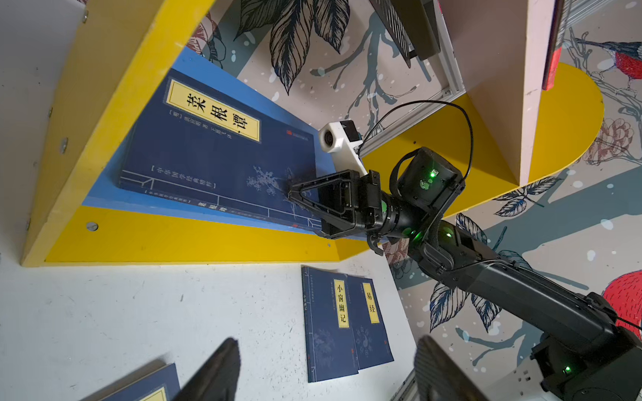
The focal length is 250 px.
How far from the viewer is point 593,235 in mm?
593

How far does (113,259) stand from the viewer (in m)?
0.276

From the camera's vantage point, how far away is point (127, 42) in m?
0.111

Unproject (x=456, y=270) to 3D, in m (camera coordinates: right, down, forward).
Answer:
(0.175, 0.084, 0.321)

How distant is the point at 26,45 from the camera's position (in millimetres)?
307

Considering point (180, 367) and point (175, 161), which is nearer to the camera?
point (175, 161)

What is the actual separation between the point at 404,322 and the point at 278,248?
52.4cm

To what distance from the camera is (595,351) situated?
0.293m

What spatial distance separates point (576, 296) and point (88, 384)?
55.2 centimetres

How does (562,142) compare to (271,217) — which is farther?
(562,142)

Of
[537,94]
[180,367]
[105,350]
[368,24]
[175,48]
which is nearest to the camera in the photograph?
[175,48]

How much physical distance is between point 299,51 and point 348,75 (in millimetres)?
158

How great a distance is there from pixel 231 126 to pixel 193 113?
0.135 ft

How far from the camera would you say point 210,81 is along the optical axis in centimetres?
30.1

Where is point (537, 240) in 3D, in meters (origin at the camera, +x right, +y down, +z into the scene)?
(0.576, 0.100, 0.657)

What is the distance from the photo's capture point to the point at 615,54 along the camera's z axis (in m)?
0.609

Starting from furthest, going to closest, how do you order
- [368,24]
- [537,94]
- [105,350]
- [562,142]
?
[368,24]
[562,142]
[105,350]
[537,94]

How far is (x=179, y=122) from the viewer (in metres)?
0.239

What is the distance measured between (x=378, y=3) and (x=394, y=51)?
1.090 ft

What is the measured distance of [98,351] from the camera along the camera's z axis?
9.75 inches

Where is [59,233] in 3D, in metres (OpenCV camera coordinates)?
(-0.200, 0.024, 0.198)

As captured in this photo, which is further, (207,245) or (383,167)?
(383,167)

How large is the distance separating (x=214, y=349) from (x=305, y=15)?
22.75 inches
